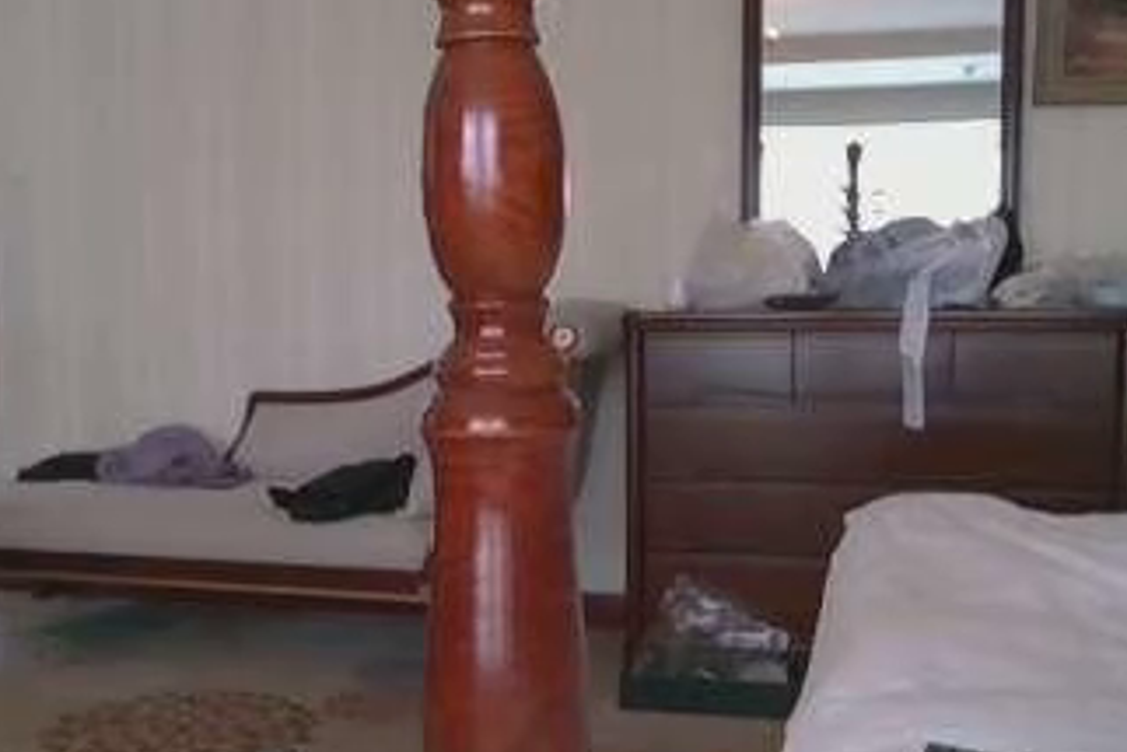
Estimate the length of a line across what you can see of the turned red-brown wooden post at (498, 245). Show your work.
True size ≈ 6.7 cm
Edge pixels: (432, 247), (558, 245)
Apparent size = sqrt((558 - 432)^2 + (247 - 245)^2) = 126 px
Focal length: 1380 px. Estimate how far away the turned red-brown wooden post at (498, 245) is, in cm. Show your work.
Distance from the camera = focal length * true size / apparent size = 1380 * 6.7 / 126 = 73.4 cm
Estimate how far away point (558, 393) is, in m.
0.738
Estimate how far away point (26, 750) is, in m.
2.769
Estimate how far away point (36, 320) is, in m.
4.276
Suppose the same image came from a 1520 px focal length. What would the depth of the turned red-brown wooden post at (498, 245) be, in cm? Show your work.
Distance from the camera = focal length * true size / apparent size = 1520 * 6.7 / 126 = 80.8 cm
